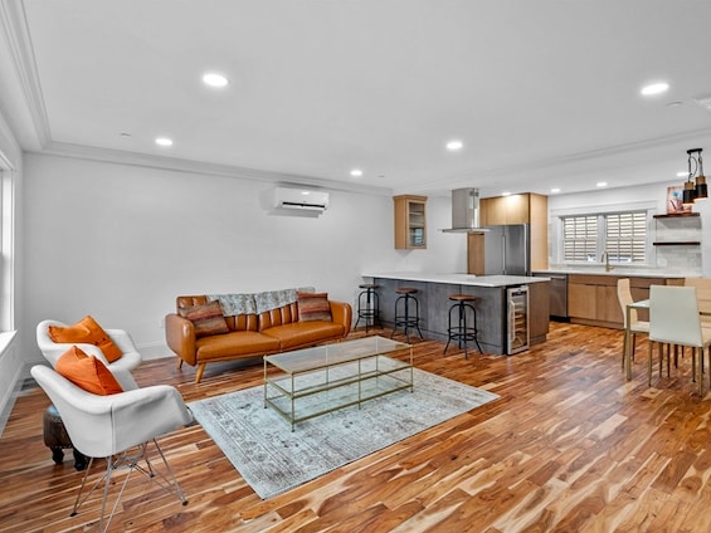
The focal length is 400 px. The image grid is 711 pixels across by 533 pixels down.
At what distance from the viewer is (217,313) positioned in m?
4.79

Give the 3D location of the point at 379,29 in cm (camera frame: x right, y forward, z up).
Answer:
(13, 208, 122)

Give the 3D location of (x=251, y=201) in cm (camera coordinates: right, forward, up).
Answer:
(-147, 579, 92)

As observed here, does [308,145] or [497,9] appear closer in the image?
[497,9]

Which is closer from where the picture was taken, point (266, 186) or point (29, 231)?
point (29, 231)

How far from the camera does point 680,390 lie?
3.65 metres

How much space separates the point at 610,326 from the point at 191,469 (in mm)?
6611

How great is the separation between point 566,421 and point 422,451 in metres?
1.25

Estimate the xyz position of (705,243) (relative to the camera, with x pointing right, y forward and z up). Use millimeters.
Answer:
(5339, 5922, 357)

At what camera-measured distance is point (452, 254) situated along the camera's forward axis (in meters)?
8.36

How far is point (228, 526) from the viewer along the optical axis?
6.58 feet

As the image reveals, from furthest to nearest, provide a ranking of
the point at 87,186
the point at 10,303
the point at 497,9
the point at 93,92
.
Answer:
the point at 87,186 → the point at 10,303 → the point at 93,92 → the point at 497,9

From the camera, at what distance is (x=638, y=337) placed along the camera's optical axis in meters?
5.92

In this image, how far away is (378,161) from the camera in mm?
5103

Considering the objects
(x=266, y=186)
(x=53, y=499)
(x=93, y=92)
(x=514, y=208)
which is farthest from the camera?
(x=514, y=208)

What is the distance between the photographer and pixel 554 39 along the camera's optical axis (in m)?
2.13

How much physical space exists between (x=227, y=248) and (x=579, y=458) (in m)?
4.65

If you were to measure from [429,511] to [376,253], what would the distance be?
5.41 meters

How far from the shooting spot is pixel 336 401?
3.50 meters

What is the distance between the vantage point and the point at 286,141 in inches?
166

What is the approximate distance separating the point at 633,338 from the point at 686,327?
127 cm

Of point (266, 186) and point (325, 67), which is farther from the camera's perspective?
point (266, 186)

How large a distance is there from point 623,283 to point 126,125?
17.8 ft
